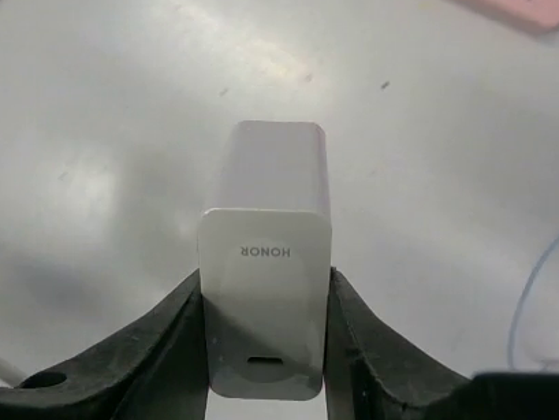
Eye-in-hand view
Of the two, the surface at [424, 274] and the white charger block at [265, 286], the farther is the surface at [424, 274].
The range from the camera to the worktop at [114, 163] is 16.2 in.
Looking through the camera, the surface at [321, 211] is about 4.6 in away.
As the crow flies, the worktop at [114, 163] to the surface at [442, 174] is 9.6 in.
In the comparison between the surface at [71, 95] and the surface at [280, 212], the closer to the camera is the surface at [280, 212].
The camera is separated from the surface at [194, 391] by 4.6 in.
